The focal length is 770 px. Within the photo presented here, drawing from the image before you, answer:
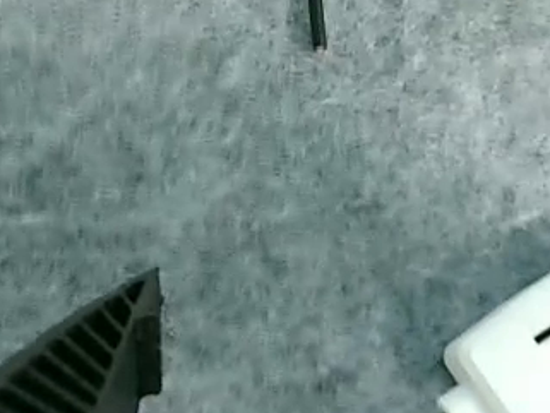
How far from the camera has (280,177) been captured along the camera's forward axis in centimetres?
18.4

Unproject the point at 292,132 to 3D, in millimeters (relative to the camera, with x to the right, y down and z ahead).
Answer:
(4, -18, 185)

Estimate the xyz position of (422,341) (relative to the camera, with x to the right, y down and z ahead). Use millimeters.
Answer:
(34, 31, 184)

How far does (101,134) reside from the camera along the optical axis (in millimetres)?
182

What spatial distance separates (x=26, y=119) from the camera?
0.597 feet

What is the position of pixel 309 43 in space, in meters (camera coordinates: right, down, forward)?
(0.008, -0.039, 0.187)

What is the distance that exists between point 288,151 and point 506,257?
0.183ft

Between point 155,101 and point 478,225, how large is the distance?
82mm

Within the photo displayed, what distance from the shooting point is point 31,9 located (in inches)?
7.26

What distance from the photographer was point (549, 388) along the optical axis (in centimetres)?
16.4

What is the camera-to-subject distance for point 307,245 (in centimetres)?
18.3

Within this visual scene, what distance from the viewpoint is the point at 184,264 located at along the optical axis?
181mm

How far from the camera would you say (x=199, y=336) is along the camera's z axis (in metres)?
0.18

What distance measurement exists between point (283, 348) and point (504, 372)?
0.05 m

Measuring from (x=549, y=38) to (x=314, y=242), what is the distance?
74mm

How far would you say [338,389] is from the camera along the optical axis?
0.18 m

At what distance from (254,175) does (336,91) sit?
0.03m
